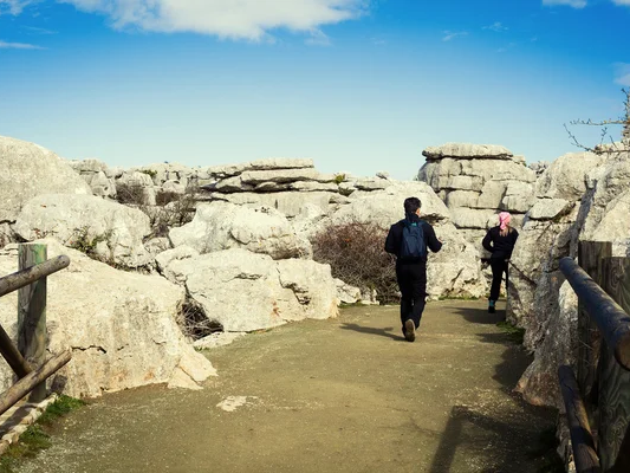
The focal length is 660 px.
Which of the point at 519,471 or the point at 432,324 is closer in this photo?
the point at 519,471

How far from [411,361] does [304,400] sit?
84.9 inches

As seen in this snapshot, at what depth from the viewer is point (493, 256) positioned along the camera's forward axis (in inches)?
510

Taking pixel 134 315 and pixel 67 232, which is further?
pixel 67 232

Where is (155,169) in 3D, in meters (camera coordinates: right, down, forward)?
(-11.72, -4.91, 48.79)

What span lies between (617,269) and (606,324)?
931 mm

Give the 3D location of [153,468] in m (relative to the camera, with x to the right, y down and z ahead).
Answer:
(-1.28, 1.84, 5.26)

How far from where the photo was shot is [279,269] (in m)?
11.8

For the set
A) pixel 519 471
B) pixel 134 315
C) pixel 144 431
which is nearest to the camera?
pixel 519 471

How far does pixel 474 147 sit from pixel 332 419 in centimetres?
2634

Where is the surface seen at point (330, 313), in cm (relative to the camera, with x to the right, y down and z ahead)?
(28, 141, 1204)

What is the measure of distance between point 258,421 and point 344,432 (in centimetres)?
87

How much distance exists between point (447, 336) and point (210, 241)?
519cm

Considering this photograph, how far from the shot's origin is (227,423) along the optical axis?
6.28 metres

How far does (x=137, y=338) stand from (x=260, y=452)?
90.9 inches

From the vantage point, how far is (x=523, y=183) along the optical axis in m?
29.5

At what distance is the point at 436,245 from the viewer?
9726 millimetres

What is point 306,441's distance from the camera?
5815mm

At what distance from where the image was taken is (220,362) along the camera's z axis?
8.68 m

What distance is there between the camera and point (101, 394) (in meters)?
6.90

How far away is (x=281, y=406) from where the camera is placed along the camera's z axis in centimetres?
678

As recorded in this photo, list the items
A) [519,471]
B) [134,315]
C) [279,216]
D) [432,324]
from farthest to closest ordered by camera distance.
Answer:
[279,216]
[432,324]
[134,315]
[519,471]

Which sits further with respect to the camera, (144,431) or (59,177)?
(59,177)
